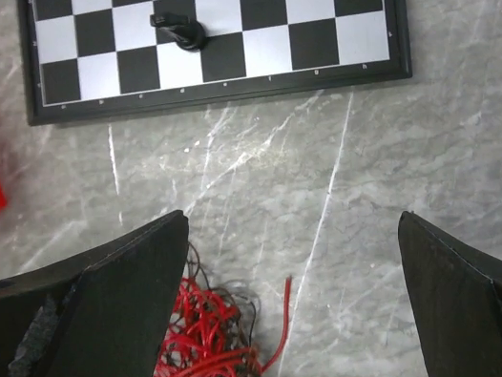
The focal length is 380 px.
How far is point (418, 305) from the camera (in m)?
0.123
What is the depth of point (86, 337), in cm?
8.1
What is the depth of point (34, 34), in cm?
31.0
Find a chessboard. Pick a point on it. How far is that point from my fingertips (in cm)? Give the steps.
Where the fingertips would meet: at (292, 220), depth ≈ 14.9 cm
Chessboard: at (297, 18), depth ≈ 27.8 cm
Forward = object depth − fingertip depth = 27.8 − 14.9 = 12.9 cm
Right of the fingertips ≈ -0.1 cm
Down from the fingertips ≈ -13.4 cm
Total distance = √(forward² + right² + down²) = √(12.9² + (-0.1)² + (-13.4)²) = 18.6 cm
